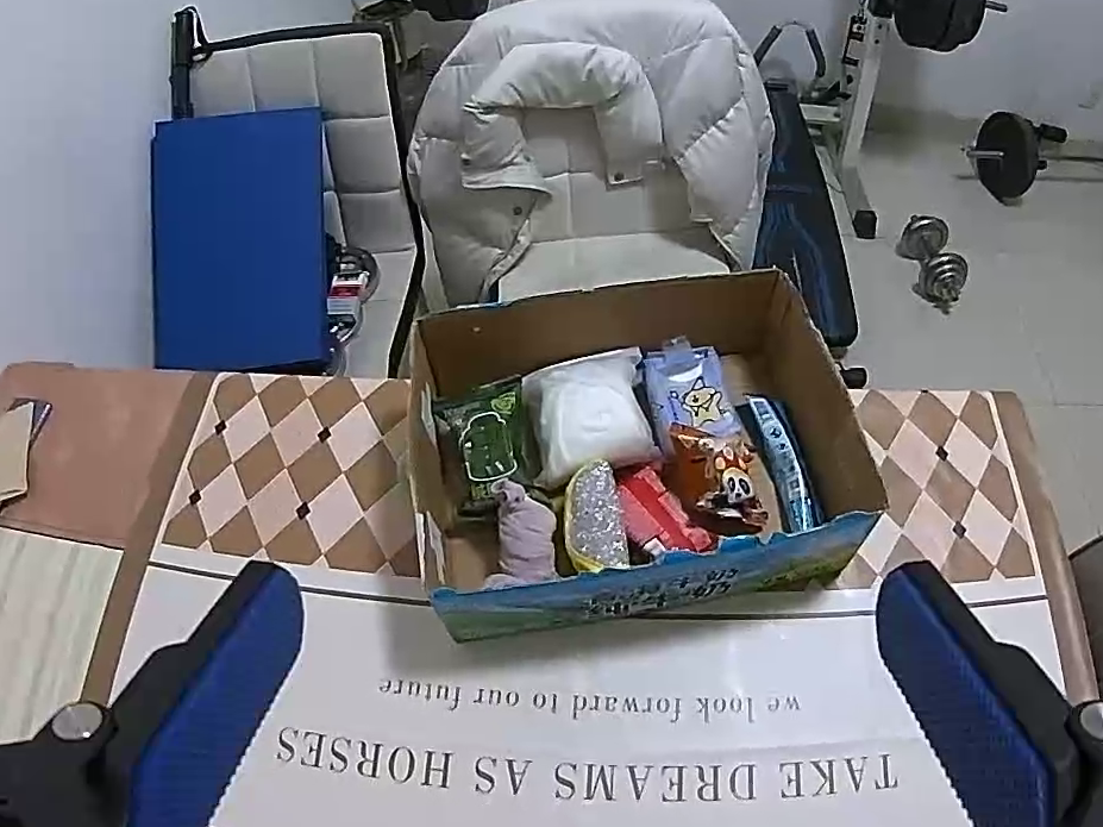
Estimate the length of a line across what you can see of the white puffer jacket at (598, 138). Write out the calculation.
True span ≈ 58.5 cm
Edges: (408, 162), (770, 117)
Span in pixels = √((770 - 408)² + (162 - 117)²) = 365 px
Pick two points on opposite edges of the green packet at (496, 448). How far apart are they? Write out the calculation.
True span ≈ 6.7 cm
Edges: (450, 461), (530, 439)
Span in pixels = √((530 - 450)² + (461 - 439)²) = 83 px
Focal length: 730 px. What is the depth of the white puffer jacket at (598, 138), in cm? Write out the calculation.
Distance from the camera = focal length · true span / span in pixels = 730 · 58.5 / 365 = 117.0 cm
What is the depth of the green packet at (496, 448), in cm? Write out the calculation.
Distance from the camera = focal length · true span / span in pixels = 730 · 6.7 / 83 = 58.9 cm
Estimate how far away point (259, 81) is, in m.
1.049
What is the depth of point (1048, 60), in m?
1.958
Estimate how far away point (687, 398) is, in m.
0.621
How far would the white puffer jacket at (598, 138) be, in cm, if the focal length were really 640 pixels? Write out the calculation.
Distance from the camera = focal length · true span / span in pixels = 640 · 58.5 / 365 = 102.6 cm
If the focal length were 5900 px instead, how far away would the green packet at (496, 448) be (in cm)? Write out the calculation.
Distance from the camera = focal length · true span / span in pixels = 5900 · 6.7 / 83 = 476.3 cm
